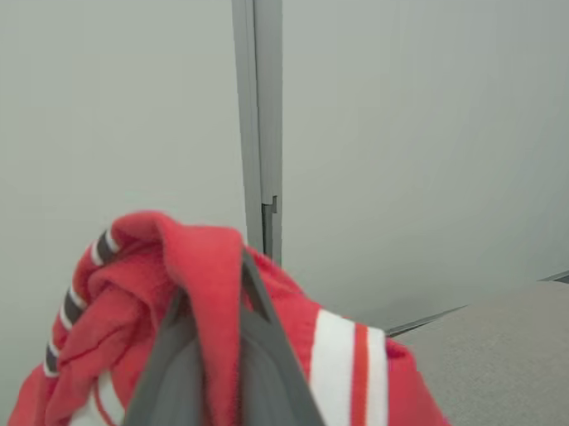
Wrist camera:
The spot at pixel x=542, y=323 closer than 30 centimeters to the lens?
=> no
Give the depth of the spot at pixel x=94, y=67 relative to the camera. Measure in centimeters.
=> It's about 47.4 centimeters away.
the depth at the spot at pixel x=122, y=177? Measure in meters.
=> Looks like 0.543 meters.
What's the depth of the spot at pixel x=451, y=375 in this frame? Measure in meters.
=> The spot at pixel x=451, y=375 sits about 0.549 meters away.
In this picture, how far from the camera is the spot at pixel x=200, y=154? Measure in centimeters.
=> Close to 57.5 centimeters.
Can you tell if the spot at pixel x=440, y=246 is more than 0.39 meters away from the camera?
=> yes
